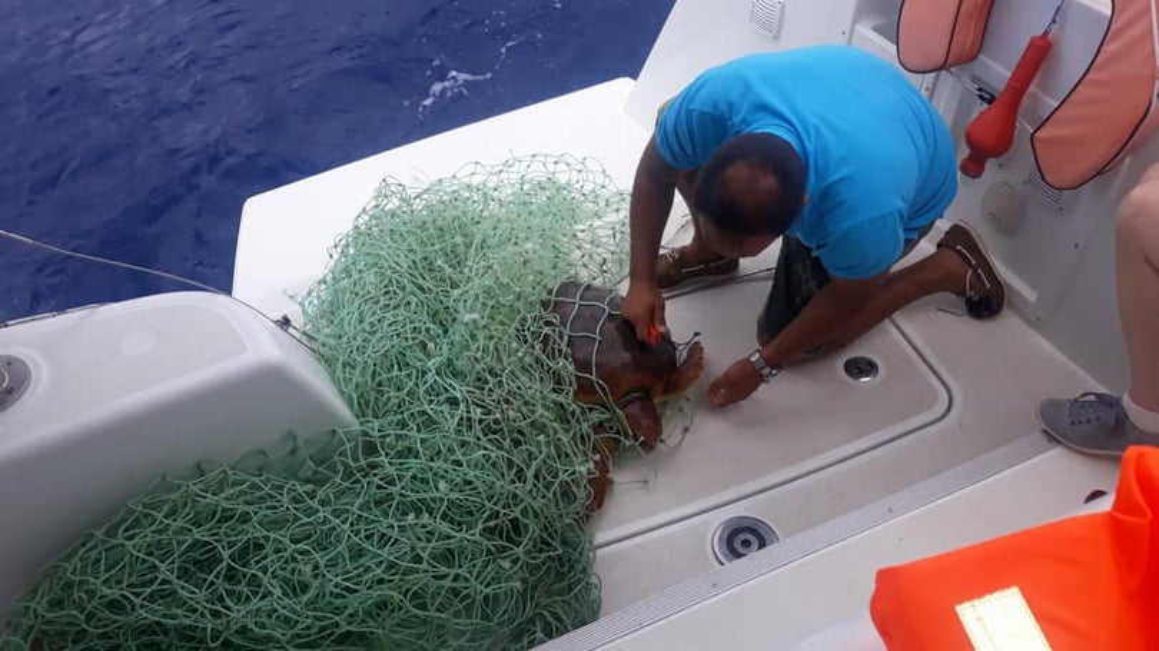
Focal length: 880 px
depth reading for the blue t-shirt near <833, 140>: 1.79 metres
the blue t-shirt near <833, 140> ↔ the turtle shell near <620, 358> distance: 0.68 metres
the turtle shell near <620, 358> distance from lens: 2.06 metres
